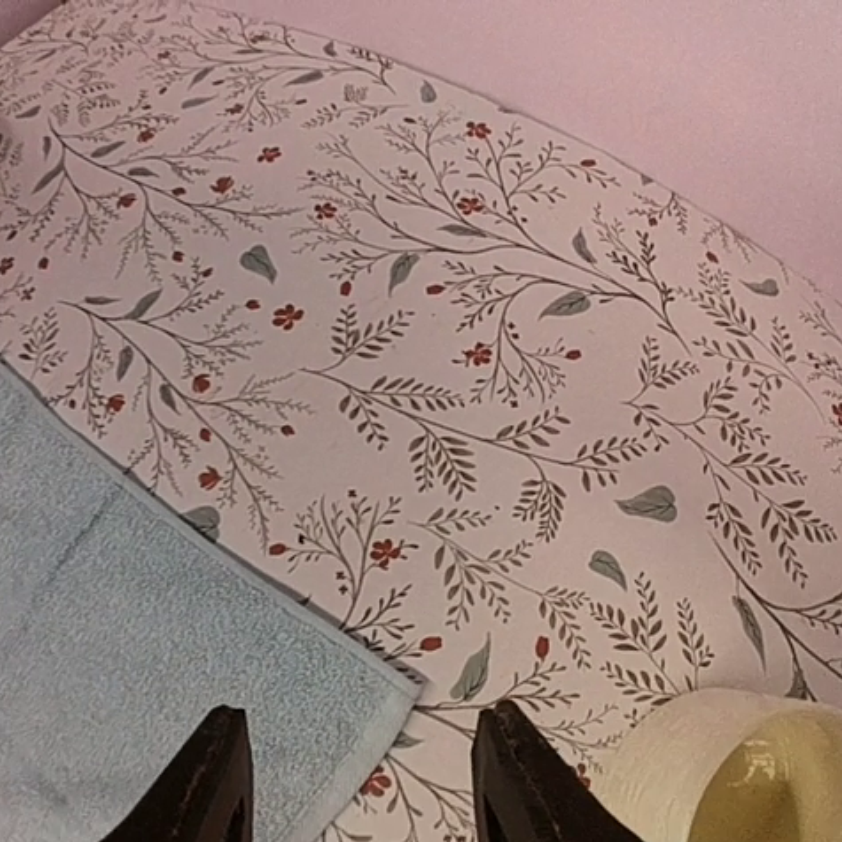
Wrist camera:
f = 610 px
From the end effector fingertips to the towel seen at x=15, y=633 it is 10.5in.
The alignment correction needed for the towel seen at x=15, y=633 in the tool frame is 7.2in left and 5.3in down.
